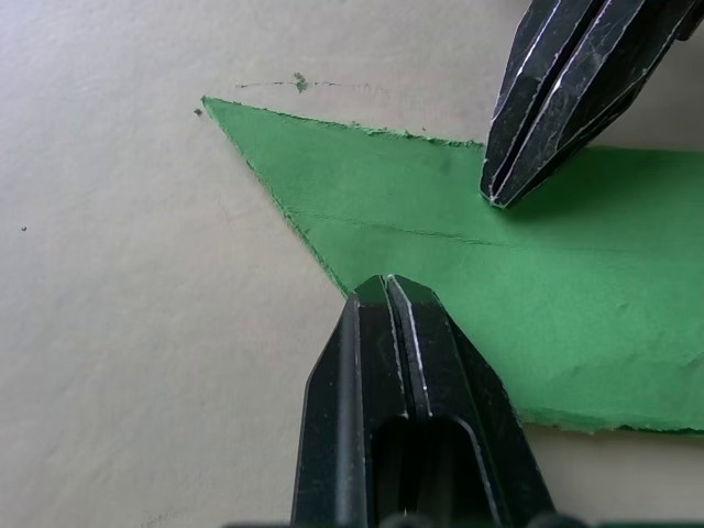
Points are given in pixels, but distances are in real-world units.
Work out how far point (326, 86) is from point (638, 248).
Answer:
Just about 9.8cm.
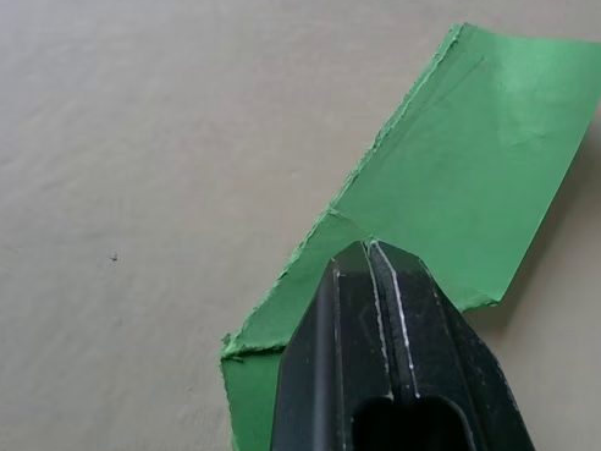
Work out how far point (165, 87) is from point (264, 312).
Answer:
Just about 6.2cm.
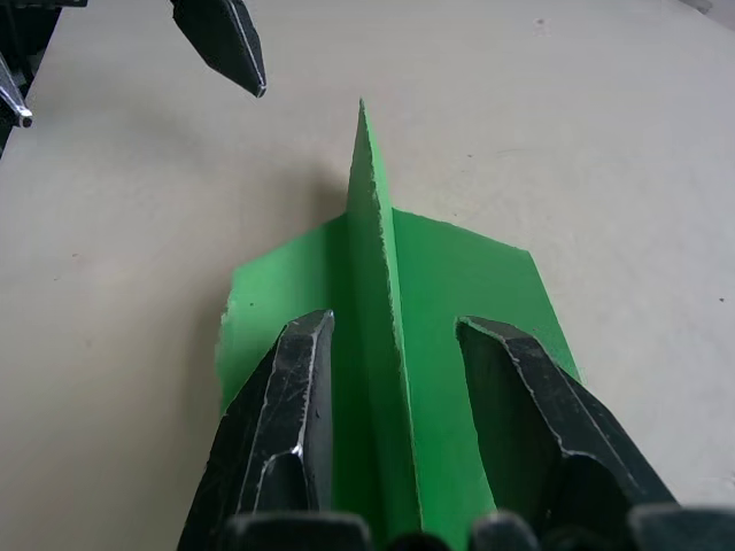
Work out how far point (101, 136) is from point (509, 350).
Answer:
Just about 22.4cm.
